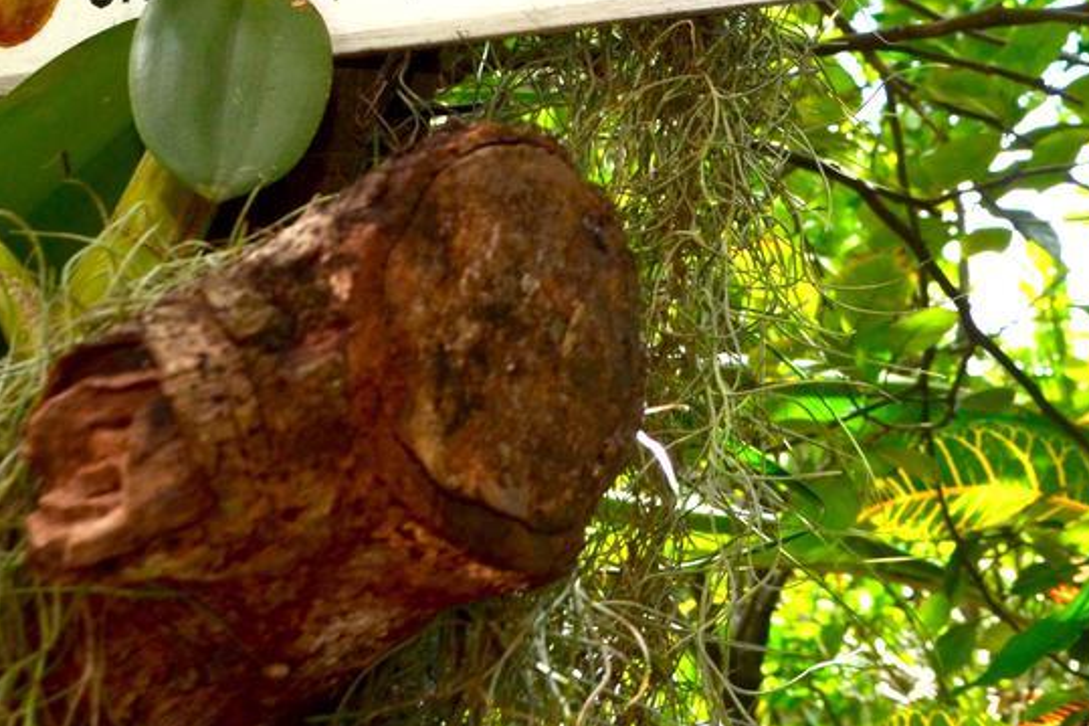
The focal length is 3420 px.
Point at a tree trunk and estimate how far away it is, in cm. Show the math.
Position in the image: (336, 439)
Endpoints: (65, 664), (615, 217)
Apparent span = √((615 - 65)² + (664 - 217)²) = 709 px
Actual span ≈ 26.5 cm
Distance = focal length · actual span / apparent span = 3420 · 26.5 / 709 = 127.8 cm
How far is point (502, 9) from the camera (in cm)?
153.1
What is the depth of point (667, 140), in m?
1.564
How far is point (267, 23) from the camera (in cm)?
152.0
